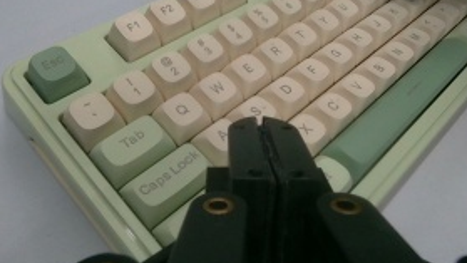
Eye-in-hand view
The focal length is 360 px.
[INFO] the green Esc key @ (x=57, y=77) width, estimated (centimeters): 1.9
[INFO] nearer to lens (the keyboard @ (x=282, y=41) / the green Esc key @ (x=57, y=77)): green Esc key
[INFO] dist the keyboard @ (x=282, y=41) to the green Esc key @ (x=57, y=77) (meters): 0.100
